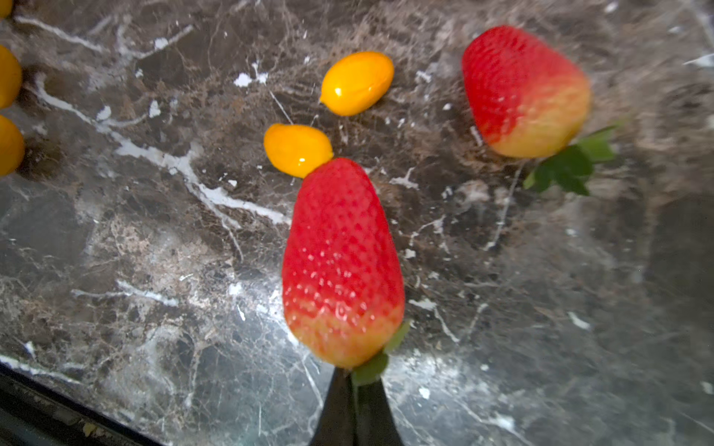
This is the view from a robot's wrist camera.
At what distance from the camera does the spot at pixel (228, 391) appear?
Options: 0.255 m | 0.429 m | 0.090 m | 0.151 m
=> 0.151 m
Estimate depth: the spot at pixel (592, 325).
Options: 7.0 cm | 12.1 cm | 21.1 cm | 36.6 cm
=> 12.1 cm
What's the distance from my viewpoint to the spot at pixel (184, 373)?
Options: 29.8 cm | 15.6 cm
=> 15.6 cm
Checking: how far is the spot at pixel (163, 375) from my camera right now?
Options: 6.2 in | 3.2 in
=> 6.2 in
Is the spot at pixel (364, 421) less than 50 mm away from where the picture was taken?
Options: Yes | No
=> No
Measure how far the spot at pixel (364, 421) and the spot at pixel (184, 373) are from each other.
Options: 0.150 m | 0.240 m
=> 0.150 m
